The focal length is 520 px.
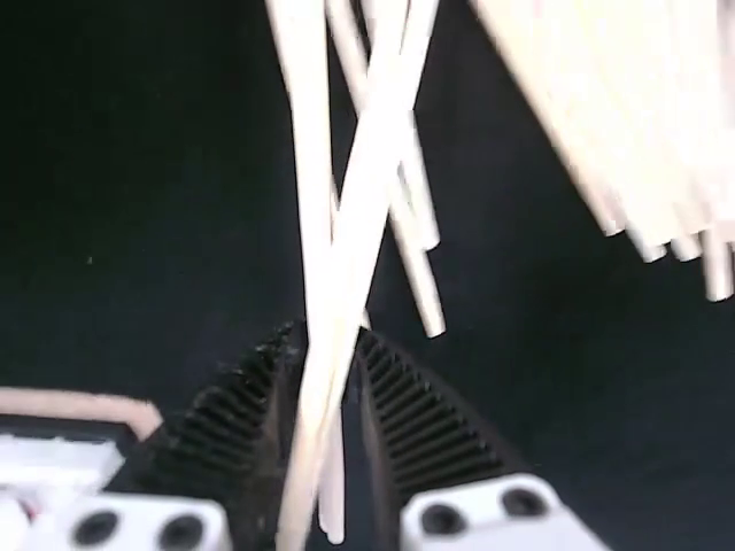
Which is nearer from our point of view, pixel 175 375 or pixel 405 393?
pixel 405 393

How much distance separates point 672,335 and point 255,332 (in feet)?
0.479

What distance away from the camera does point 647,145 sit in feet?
0.522

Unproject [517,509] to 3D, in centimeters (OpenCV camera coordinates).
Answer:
(2.3, 3.6, 7.9)

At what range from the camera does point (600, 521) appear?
0.698 ft

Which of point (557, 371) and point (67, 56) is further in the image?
point (557, 371)

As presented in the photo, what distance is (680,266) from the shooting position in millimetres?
177

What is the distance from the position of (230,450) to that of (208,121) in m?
0.093

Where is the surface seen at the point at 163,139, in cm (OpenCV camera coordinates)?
(-5.5, -3.6, 14.7)

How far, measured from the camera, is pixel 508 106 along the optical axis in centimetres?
15.4

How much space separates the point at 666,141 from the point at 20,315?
0.666ft

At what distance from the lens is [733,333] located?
18.8 cm

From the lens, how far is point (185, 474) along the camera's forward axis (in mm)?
86

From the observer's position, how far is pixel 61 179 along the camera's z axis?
0.483 feet

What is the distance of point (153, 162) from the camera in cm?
14.8

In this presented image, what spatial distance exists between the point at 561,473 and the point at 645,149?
12.3cm

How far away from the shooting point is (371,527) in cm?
20.0

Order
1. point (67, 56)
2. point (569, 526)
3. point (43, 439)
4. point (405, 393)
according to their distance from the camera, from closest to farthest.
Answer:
point (569, 526) → point (405, 393) → point (67, 56) → point (43, 439)

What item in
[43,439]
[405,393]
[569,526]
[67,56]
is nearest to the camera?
[569,526]

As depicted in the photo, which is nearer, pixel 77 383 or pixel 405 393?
pixel 405 393

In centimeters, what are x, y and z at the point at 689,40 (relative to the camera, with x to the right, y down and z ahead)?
(9.4, -6.6, 15.0)

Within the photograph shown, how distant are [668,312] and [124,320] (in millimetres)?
182

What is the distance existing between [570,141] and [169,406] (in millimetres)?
153
